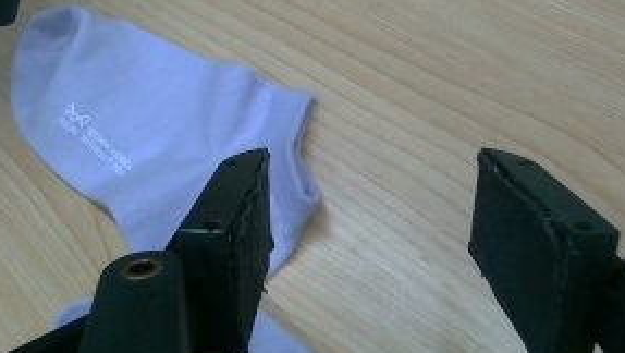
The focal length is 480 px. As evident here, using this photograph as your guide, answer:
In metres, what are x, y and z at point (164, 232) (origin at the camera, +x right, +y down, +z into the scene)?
(-0.057, 0.021, 0.185)

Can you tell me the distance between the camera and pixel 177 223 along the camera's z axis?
186mm

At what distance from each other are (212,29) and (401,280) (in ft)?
0.504

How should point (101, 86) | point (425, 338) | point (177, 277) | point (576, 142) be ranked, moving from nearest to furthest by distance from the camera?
point (177, 277), point (425, 338), point (576, 142), point (101, 86)

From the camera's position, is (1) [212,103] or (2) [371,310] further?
(1) [212,103]

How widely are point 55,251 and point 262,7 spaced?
14.5 cm

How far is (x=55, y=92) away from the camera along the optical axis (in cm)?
22.0

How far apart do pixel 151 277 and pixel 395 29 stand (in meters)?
0.178

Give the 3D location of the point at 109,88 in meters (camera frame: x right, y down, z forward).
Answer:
(-0.092, -0.040, 0.218)

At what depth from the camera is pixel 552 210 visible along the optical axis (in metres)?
0.073

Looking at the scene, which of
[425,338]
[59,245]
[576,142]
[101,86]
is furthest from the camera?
[101,86]

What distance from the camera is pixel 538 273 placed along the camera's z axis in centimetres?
7.4

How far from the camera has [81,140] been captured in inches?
8.28

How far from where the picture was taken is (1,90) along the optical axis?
0.792ft

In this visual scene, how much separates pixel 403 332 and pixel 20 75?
21.9 centimetres

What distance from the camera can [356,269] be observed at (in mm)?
165

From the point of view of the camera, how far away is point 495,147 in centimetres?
17.7

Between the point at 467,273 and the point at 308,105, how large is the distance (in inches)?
3.57

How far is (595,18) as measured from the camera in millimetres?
197

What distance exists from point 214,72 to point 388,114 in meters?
0.081

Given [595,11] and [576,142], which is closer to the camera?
[576,142]

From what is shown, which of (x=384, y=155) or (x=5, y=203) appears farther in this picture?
(x=5, y=203)

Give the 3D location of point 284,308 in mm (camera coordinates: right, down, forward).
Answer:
(-9, 45, 164)
